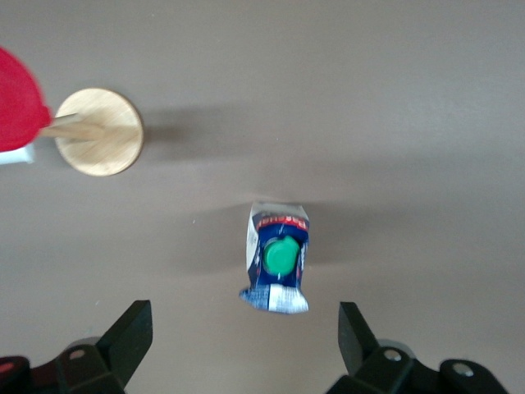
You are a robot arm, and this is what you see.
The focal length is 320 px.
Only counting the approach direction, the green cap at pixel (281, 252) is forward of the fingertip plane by 13.5 centimetres.
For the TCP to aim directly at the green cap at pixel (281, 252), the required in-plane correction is 2.6 centimetres to the right and 0.2 centimetres up.
